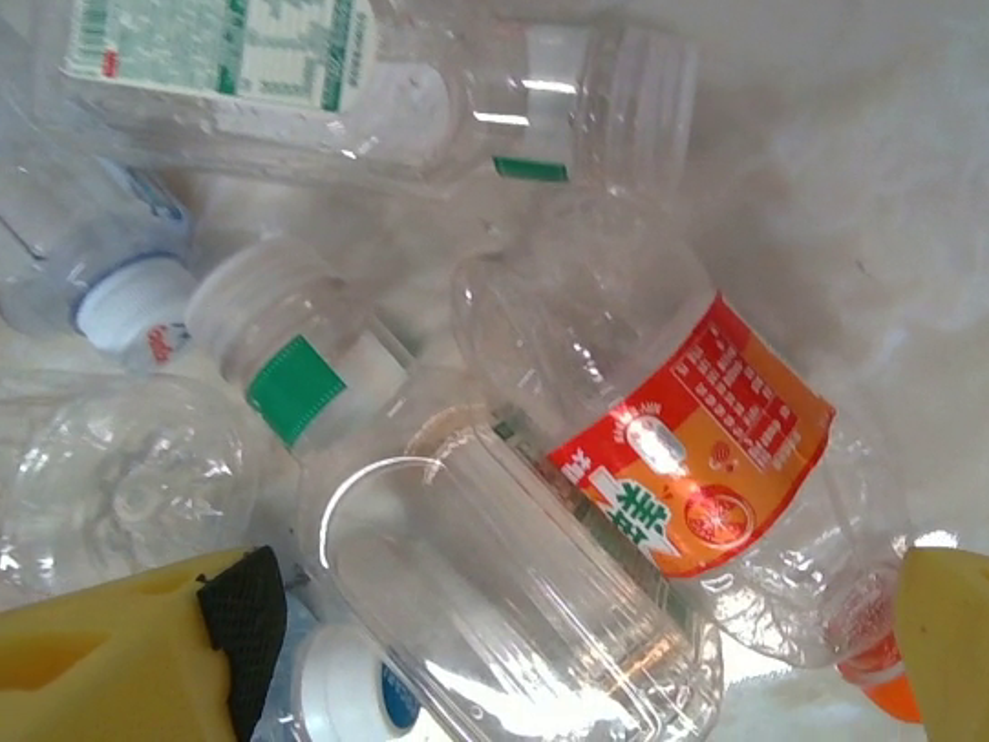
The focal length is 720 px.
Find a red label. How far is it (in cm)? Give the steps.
Location: (702, 457)
Edges: (621, 529), (784, 366)
Span in the image = sqrt((784 - 621)^2 + (529 - 366)^2) = 231 px
Physical span: about 5.3 cm
Depth = focal length * physical span / span in the image = 720 * 5.3 / 231 = 16.5 cm
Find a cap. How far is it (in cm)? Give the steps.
Location: (130, 317)
Edges: (102, 352), (185, 269)
Span in the image = sqrt((185 - 102)^2 + (352 - 269)^2) = 117 px
Physical span: about 3.1 cm
Depth = focal length * physical span / span in the image = 720 * 3.1 / 117 = 19.1 cm
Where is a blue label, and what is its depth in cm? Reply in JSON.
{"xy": [403, 706], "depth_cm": 18.8}
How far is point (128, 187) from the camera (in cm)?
20.7
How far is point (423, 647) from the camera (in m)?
0.17
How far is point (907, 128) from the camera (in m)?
0.20
